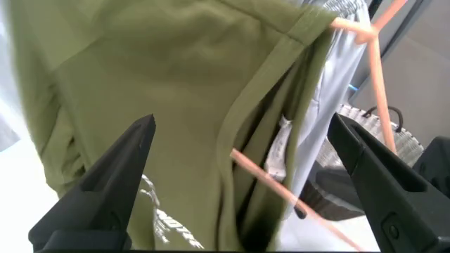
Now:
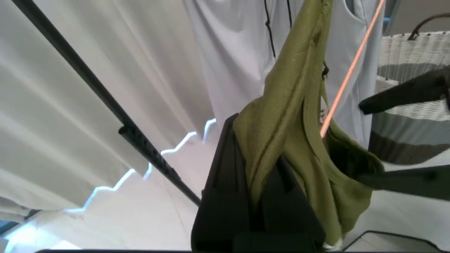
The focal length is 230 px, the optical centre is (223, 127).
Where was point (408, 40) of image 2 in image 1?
[362, 116]
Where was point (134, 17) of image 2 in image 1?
out of view
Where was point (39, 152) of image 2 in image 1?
out of view
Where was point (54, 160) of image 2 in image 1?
out of view
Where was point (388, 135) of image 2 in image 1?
[319, 190]
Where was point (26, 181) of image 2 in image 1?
out of view
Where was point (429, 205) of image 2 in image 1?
out of view
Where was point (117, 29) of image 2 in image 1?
out of view
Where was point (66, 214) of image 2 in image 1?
out of view
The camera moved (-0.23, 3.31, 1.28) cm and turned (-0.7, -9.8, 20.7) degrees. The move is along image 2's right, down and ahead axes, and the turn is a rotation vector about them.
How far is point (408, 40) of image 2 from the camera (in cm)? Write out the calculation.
Same point in image 1: (362, 116)
Lens distortion: small
Corrected for the turn = (362, 116) rotated by (0.7, 9.8, -20.7) degrees = (406, 49)
Parallax in y = 49 − 40 = 9 px, too small to triangulate
Depth ≈ 87.5 cm
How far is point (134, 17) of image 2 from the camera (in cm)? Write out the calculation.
Same point in image 1: out of view, so can't triangulate
Depth ≈ 92.7 cm
